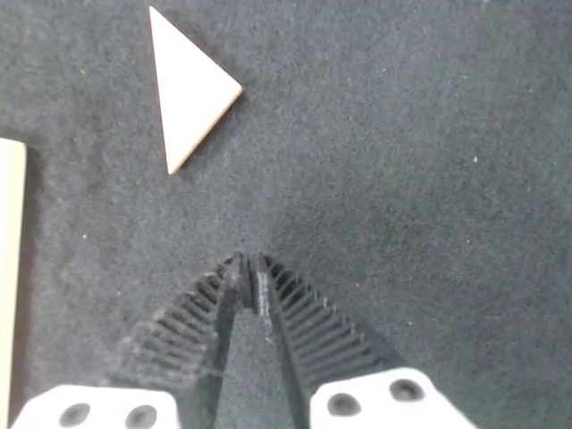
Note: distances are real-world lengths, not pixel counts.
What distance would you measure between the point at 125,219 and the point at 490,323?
131mm

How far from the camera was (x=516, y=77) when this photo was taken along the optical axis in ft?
0.431

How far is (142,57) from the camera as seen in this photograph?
127mm

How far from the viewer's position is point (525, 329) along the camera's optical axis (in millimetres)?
145

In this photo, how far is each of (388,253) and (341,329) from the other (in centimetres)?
5.2

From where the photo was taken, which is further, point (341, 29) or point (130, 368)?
point (341, 29)

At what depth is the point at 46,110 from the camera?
0.128 metres

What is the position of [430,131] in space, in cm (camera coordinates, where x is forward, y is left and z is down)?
(13.3, -4.9, -2.5)

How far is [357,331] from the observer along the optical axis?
9.4 cm

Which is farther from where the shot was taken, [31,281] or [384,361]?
[31,281]

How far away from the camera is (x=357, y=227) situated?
0.137 meters

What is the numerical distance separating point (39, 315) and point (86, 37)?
3.64 inches

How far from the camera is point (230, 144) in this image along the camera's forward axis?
13.2cm

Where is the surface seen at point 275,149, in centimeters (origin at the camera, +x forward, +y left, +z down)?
(13.2, 0.2, -1.9)

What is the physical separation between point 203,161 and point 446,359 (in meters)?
0.110

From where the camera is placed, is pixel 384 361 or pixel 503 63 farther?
pixel 503 63

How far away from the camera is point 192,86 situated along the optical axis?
0.398ft

